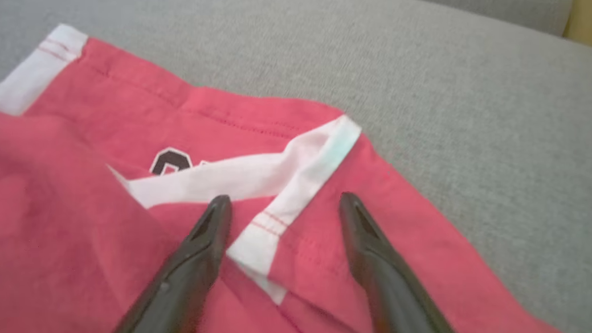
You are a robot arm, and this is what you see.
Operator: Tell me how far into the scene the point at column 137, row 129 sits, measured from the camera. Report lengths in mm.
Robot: 129
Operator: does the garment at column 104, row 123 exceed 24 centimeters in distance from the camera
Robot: No
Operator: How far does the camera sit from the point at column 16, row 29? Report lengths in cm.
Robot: 19.3
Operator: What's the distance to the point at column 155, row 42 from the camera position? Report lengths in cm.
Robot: 17.9
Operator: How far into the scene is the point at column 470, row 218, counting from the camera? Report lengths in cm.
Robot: 11.9
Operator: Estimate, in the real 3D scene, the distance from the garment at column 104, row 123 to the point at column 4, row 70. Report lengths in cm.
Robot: 11.5
